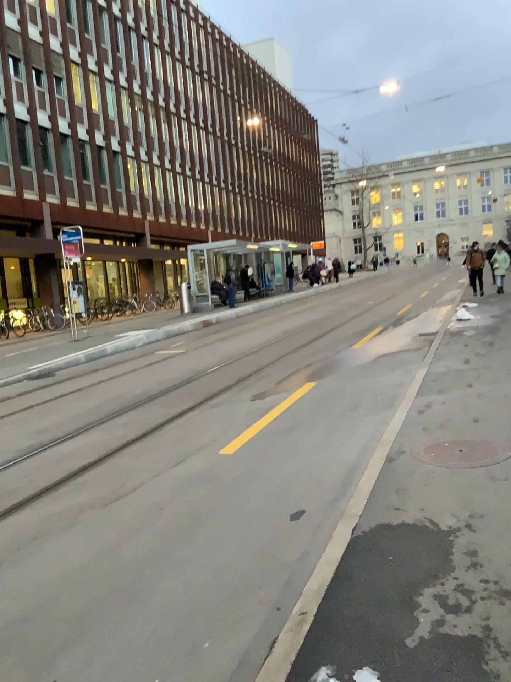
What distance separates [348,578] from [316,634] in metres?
0.46

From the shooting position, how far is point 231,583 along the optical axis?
311 cm

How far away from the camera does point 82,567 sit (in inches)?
137

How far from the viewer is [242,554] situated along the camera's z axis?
3.42m

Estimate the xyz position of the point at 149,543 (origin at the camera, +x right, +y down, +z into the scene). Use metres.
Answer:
(-0.69, 1.37, 3.71)

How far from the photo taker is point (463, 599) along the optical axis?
8.35 feet

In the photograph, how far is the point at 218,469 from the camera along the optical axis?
498 cm

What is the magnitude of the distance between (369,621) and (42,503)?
300cm

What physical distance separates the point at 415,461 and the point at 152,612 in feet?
7.62

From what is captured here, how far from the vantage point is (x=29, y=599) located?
316cm

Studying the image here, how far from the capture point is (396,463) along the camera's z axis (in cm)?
436

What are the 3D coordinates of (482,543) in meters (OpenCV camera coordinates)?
(1.20, 1.11, 3.01)

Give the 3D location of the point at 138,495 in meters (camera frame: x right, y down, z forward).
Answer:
(-0.93, 1.30, 4.56)

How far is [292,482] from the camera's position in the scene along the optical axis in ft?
14.6

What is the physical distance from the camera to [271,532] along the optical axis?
144 inches
